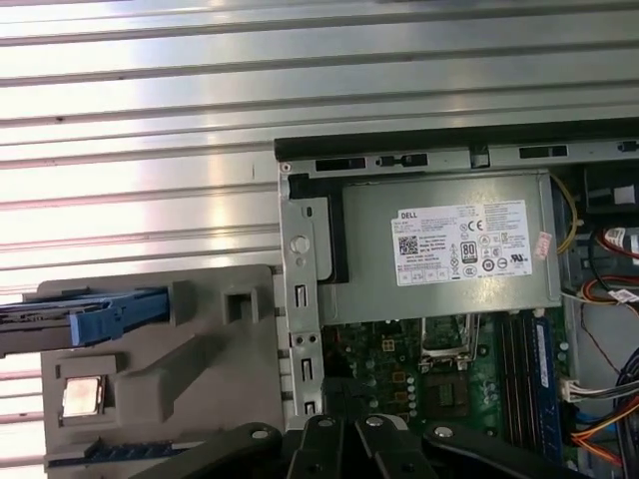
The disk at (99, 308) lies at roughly 23.1 cm from the camera.
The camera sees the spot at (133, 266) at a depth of 37.6 cm.
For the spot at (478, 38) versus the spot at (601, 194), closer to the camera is the spot at (601, 194).
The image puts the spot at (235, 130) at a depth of 38.4 cm.
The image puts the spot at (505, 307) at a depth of 22.1 cm.
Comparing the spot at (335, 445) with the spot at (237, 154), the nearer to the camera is the spot at (335, 445).
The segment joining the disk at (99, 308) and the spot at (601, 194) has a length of 30.3 cm.
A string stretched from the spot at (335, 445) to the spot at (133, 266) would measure 33.1 cm.
